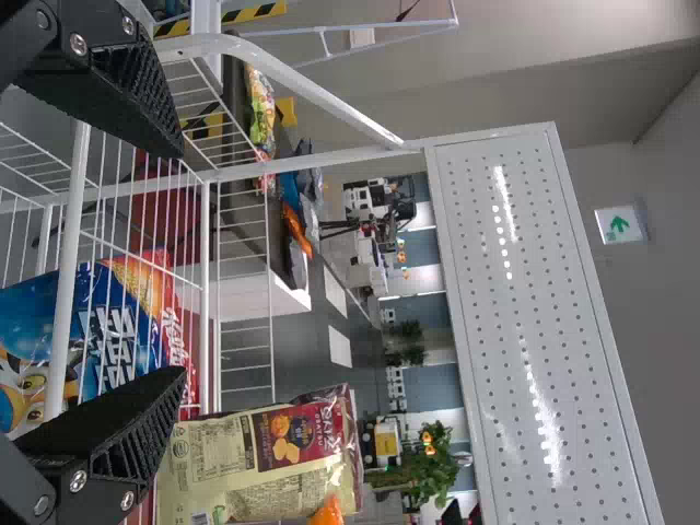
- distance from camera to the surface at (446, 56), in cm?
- 193.7 centimetres
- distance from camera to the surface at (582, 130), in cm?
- 235.2 centimetres
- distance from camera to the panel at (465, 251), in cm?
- 57.6 centimetres
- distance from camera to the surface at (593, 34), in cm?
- 182.5 centimetres
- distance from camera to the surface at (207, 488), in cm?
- 43.7 centimetres
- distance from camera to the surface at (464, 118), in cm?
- 217.2 centimetres
